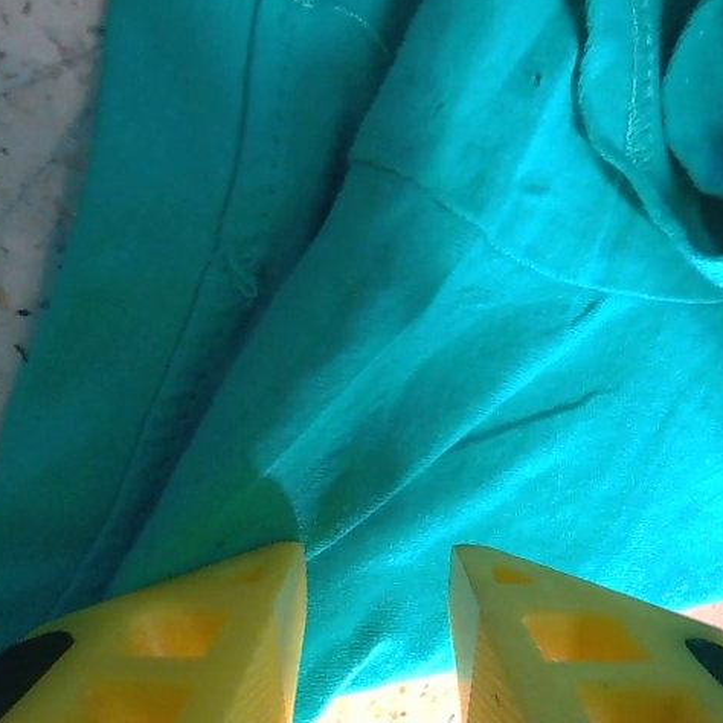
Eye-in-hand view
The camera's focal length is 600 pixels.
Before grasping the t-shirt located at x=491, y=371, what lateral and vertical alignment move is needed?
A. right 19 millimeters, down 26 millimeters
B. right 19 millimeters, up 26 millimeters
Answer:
B. right 19 millimeters, up 26 millimeters
